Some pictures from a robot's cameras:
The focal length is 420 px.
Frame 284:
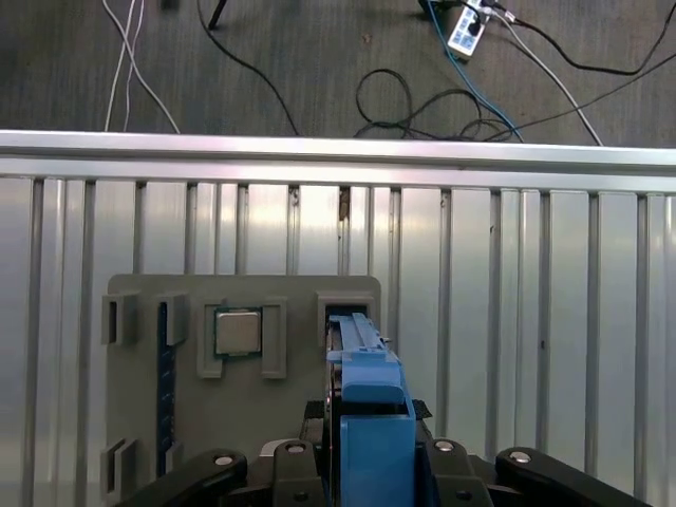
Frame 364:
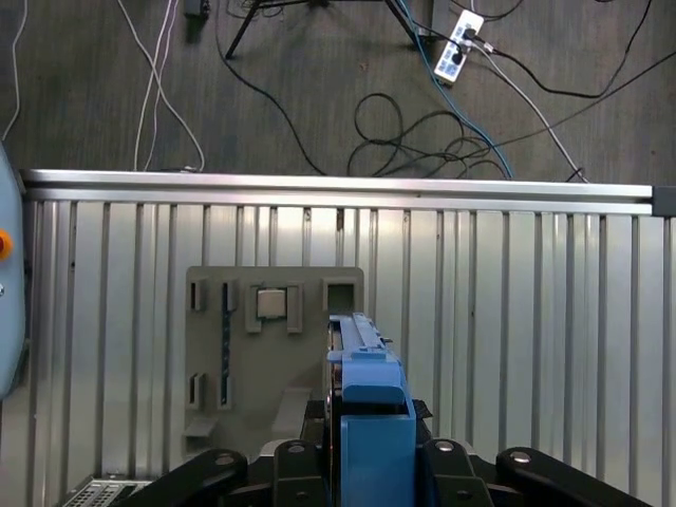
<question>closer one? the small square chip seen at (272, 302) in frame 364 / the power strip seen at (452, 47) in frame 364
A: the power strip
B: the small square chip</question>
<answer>B</answer>
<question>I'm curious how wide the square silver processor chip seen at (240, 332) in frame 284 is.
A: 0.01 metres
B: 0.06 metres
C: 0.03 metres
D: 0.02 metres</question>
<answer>C</answer>
